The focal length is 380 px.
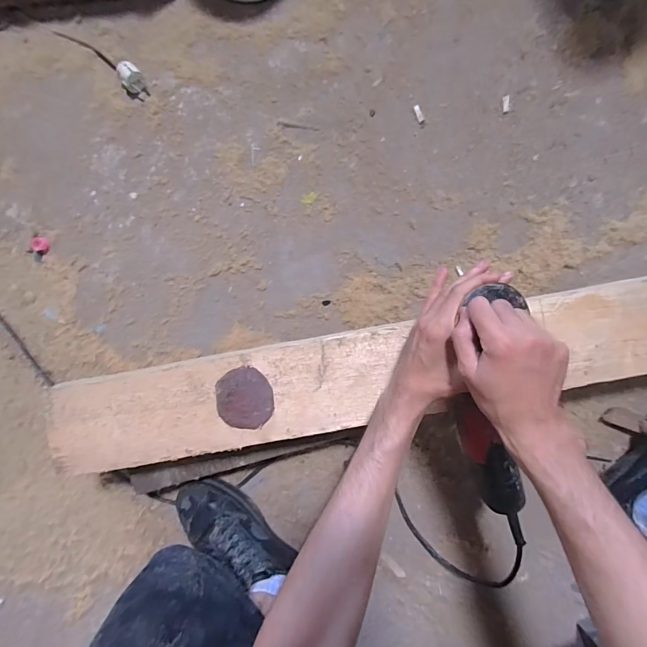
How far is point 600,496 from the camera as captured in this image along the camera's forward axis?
0.300 meters

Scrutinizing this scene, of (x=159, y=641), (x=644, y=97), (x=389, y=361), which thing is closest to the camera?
(x=159, y=641)

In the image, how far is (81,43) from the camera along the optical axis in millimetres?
682

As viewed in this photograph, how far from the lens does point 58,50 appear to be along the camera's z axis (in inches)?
26.82

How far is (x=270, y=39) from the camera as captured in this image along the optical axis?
668 millimetres

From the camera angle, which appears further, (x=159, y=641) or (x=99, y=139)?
(x=99, y=139)

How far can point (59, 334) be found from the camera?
657mm

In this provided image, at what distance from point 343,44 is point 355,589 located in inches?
30.63

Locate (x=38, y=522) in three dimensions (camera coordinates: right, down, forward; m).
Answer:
(-0.508, 0.354, 0.684)

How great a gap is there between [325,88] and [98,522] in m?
0.831

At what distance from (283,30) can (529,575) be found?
3.211 feet

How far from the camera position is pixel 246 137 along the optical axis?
658 millimetres

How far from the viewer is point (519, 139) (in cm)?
63.5

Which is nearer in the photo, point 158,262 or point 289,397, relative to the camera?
point 289,397

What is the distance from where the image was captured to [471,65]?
64.6 centimetres

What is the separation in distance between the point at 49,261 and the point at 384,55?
0.672 metres

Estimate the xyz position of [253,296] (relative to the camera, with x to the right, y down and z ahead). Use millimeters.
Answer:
(-117, -45, 642)

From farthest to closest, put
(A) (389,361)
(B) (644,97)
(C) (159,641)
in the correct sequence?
(B) (644,97) → (A) (389,361) → (C) (159,641)

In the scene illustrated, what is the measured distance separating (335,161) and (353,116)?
8.1 centimetres

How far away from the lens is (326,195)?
648mm

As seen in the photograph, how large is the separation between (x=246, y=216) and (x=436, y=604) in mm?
690

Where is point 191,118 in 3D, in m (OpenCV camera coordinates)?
(-0.228, -0.353, 0.662)

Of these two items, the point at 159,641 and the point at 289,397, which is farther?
the point at 289,397
